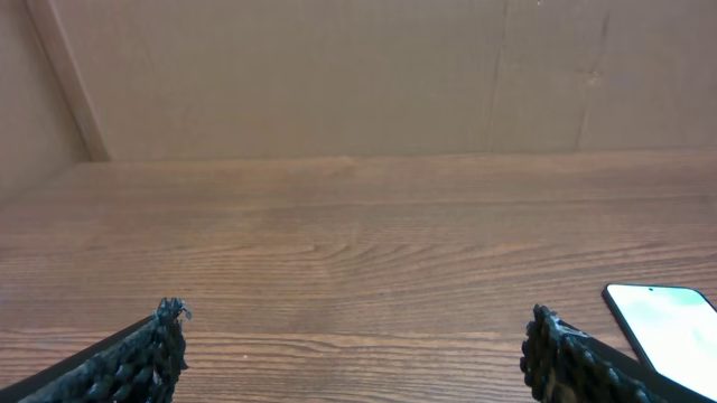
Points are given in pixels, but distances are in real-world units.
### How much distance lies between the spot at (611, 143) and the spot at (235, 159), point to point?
63.2 cm

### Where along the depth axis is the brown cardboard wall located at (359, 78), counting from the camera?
56.6 cm

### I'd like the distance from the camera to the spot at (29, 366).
28.9 cm

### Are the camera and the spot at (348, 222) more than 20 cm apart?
Yes

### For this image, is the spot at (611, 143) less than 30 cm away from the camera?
No

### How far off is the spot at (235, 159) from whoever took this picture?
63.5 cm

